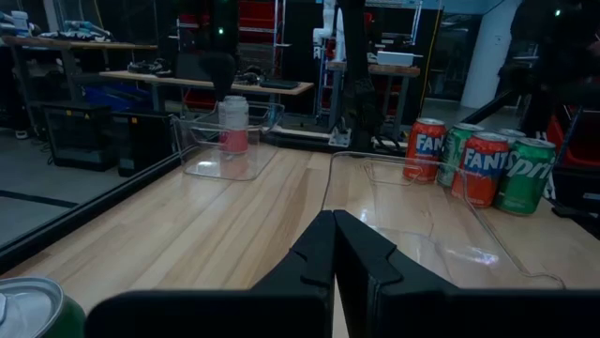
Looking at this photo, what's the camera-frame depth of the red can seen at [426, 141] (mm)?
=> 580
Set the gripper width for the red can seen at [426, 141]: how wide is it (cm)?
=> 6.1
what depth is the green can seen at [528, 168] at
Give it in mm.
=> 479
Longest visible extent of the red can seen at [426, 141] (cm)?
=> 12.3
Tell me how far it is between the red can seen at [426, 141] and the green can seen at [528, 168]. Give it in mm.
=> 168
